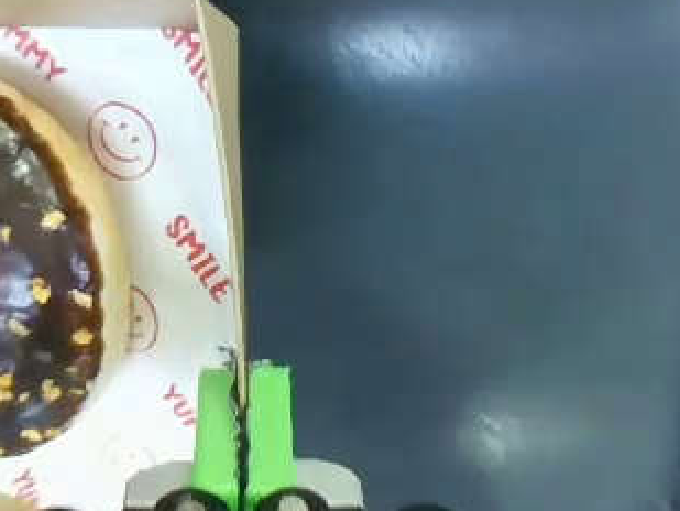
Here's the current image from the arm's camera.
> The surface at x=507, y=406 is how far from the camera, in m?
I'd estimate 0.393 metres.
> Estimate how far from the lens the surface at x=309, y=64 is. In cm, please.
I'd estimate 31.7 centimetres.
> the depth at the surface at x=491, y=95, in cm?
The camera is 33.0 centimetres from the surface at x=491, y=95.
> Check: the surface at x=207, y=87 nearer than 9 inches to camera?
Yes
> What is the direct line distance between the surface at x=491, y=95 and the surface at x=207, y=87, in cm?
I'd say 20.4 centimetres.
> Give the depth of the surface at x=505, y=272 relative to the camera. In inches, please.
I'd say 14.3 inches.
